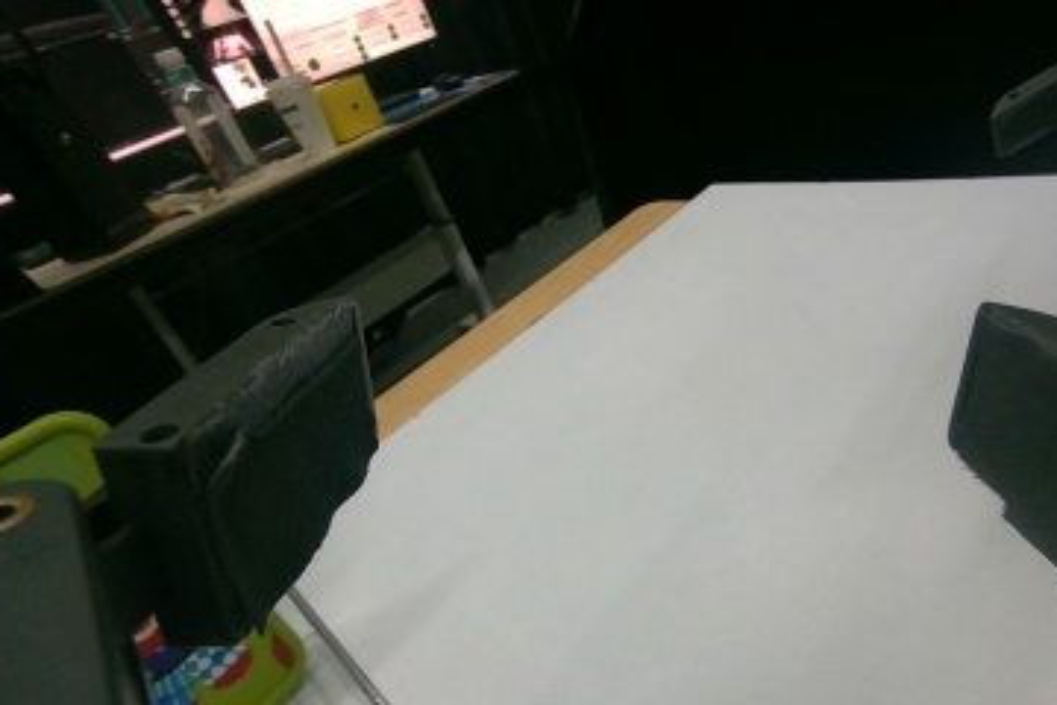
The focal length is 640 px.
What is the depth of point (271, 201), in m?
1.05
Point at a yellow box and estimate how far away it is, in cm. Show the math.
Pixel: (344, 98)
Edges: (327, 116), (372, 94)
Span in pixels = sqrt((372 - 327)^2 + (116 - 94)^2) = 50 px
True span ≈ 10.0 cm
Depth = focal length * true span / span in pixels = 640 * 10.0 / 50 = 128.0 cm
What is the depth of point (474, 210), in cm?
235.9
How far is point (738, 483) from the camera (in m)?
0.32
